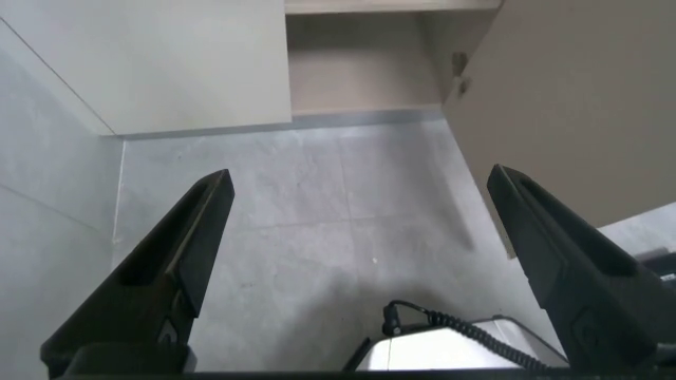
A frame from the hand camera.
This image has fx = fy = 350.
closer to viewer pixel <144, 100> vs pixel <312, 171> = pixel <144, 100>
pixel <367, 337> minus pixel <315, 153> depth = -15.4 cm
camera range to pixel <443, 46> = 84.3 cm
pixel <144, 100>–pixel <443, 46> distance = 68.5 cm
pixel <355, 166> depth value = 90.9 cm
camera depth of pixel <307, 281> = 79.6 cm
